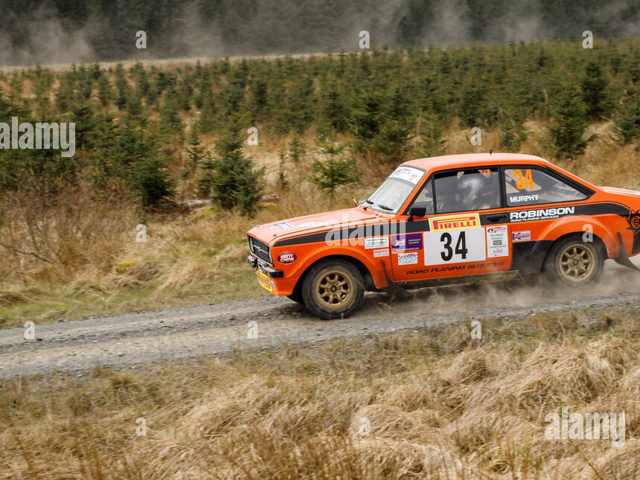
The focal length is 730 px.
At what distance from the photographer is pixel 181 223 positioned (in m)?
15.0

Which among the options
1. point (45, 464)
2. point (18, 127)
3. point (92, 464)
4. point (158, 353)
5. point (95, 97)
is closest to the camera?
point (92, 464)

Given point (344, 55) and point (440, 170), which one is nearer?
point (440, 170)

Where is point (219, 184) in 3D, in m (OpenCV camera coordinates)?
(-2.09, -1.17, 15.66)

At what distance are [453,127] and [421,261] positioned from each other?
16.5 metres

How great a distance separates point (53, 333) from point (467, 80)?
2117 cm

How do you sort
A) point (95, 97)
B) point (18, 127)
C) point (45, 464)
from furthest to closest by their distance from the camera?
1. point (95, 97)
2. point (18, 127)
3. point (45, 464)

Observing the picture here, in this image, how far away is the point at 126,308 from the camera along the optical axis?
34.1ft

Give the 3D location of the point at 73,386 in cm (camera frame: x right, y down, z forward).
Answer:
(-233, 139, 705)

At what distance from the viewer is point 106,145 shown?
746 inches

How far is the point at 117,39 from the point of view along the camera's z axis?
66211 millimetres

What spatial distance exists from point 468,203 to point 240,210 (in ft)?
24.7

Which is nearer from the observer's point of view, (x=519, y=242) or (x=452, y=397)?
(x=452, y=397)

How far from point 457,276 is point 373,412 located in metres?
3.50

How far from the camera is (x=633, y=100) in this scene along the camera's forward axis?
21.2m

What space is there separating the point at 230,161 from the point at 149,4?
60364 millimetres

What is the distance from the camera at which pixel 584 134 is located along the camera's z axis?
67.4ft

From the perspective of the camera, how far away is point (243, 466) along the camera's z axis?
376 centimetres

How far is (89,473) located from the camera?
3.96 m

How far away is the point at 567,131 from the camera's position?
59.9 feet

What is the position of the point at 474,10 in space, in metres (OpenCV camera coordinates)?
(15.45, -22.94, 73.39)

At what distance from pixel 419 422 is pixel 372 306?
12.9ft

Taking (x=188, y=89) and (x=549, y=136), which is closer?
(x=549, y=136)
